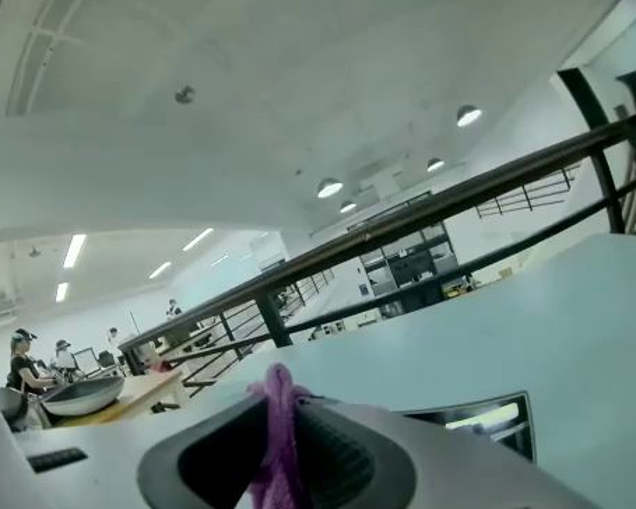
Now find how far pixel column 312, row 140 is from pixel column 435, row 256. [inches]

213.9 in

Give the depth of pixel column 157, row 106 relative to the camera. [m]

1.825 m

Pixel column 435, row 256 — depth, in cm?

683.7 cm

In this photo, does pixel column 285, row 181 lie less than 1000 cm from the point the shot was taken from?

yes

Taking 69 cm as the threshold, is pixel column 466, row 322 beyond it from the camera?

no

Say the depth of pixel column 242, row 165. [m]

3.504 m

